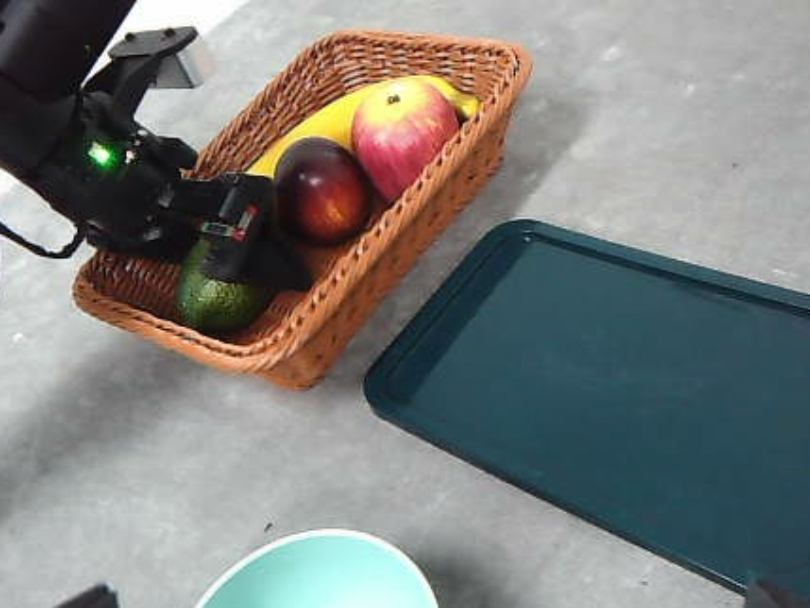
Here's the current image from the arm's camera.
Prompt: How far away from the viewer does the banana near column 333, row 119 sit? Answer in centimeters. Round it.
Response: That's 59 centimeters.

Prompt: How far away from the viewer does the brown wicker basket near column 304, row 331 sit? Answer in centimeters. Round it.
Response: That's 44 centimeters.

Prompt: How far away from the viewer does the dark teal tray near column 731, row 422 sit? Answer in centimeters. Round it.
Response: That's 41 centimeters.

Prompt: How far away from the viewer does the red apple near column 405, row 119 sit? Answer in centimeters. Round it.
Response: That's 52 centimeters.

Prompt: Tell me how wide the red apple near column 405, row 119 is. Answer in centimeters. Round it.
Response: Looks like 6 centimeters.

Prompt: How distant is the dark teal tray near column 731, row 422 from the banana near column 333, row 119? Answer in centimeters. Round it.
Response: Estimated: 34 centimeters.

